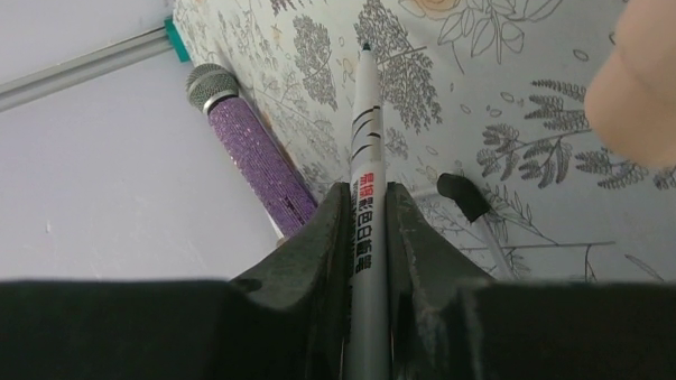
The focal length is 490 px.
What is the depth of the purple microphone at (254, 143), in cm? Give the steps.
Physical size ≈ 4.3 cm
Edges: (232, 159), (270, 133)
Size in pixels = √((270 - 232)² + (159 - 133)²) = 46 px
Depth = focal length × physical size / size in pixels = 490 × 4.3 / 46 = 45.8 cm
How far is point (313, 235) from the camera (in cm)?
9.8
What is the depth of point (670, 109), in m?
0.082
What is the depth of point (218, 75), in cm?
45.7
